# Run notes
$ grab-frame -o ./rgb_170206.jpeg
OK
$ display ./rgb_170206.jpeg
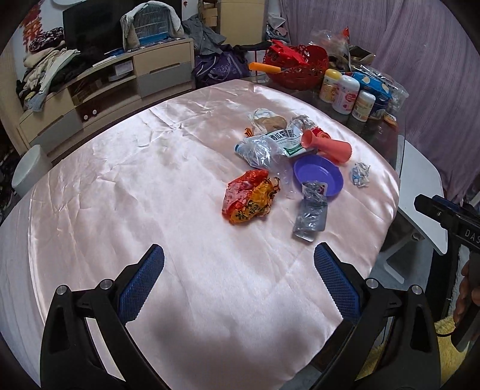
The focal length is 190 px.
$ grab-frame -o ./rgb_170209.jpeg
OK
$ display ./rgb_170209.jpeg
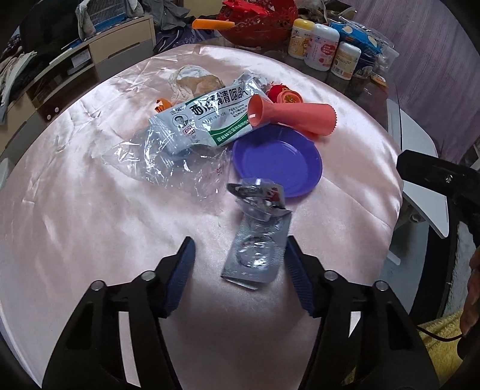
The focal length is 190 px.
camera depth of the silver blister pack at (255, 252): 11 cm
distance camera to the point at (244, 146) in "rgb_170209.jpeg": 16 cm
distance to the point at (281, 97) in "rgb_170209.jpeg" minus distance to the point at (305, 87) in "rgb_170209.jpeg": -6 cm
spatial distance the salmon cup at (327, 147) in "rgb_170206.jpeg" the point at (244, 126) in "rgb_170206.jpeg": 16 cm
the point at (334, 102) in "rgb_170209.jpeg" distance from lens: 20 cm
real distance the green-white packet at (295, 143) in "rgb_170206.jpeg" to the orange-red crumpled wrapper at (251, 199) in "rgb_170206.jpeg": 13 cm
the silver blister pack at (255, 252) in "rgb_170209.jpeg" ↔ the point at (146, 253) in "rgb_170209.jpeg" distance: 8 cm
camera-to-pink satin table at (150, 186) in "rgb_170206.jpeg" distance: 23 cm
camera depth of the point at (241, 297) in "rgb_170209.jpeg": 11 cm
